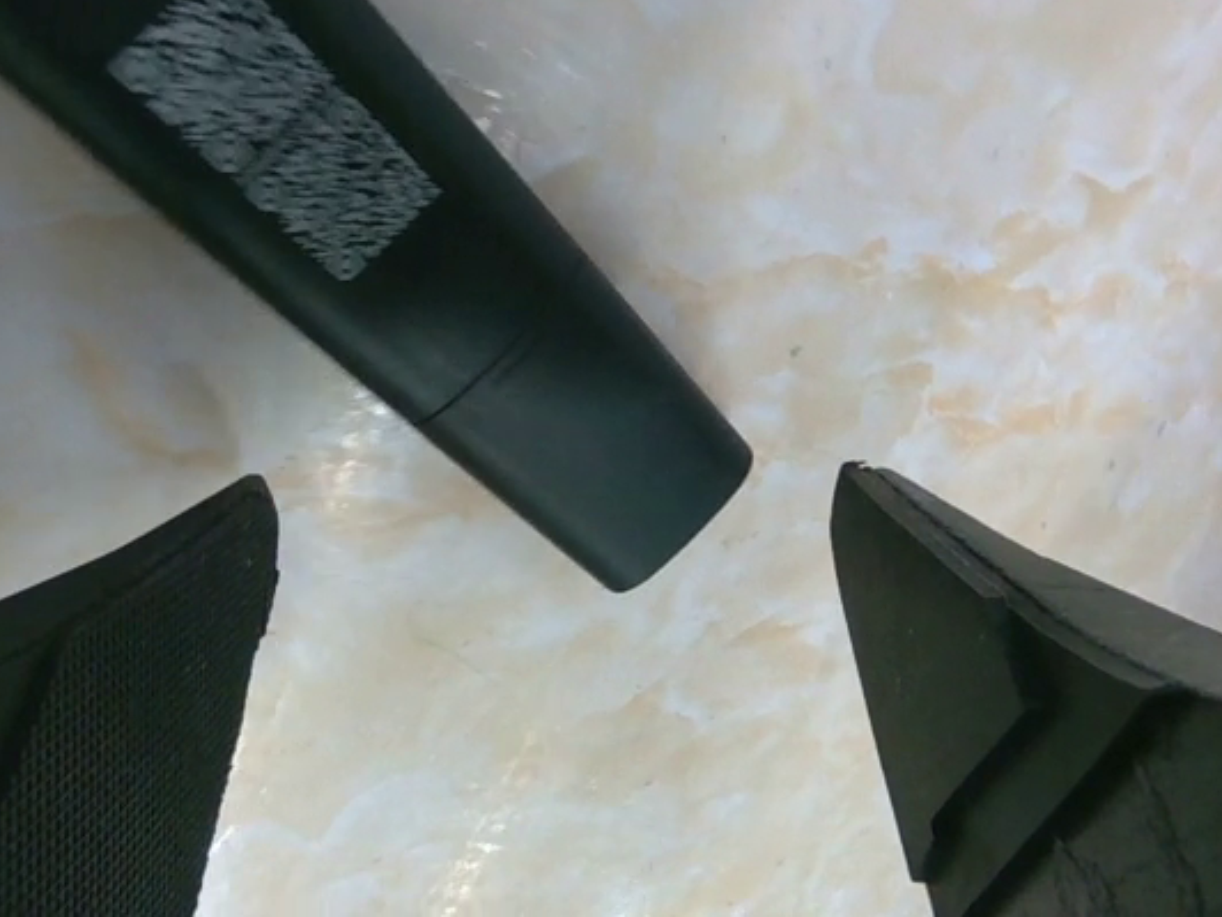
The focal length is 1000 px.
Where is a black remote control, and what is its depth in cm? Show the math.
Position in the image: (336, 203)
Opposite edges: (258, 291), (437, 81)
Size in pixels = sqrt((437 - 258)**2 + (291 - 81)**2) = 276 px
Actual size ~ 3.8 cm
Distance from the camera = focal length * actual size / size in pixels = 1000 * 3.8 / 276 = 13.8 cm
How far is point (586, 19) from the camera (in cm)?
15.5
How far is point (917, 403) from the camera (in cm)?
22.6
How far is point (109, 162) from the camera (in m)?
0.12
